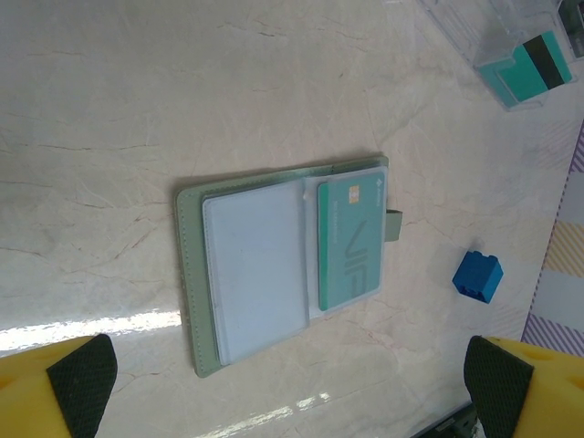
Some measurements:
Moving the teal credit card horizontally to reach the small blue block seen at column 479, row 274: right or left?
Right.
Direction in the image for moving the small blue block seen at column 479, row 274 to the teal credit card? Answer up or down.
Up.
Which way does the teal credit card need to move relative to the camera to reach the small blue block seen at column 479, row 274, farther or closer?
Farther.
